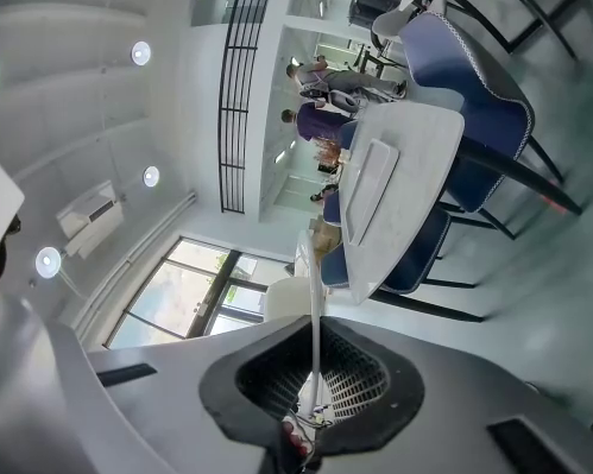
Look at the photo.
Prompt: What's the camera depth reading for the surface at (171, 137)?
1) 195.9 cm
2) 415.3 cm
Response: 2

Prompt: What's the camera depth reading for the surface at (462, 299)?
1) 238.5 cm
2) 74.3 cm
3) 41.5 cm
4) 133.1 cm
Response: 2

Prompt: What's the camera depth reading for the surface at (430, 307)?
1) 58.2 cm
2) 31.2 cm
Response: 1

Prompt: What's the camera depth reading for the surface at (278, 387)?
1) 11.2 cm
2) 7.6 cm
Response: 2

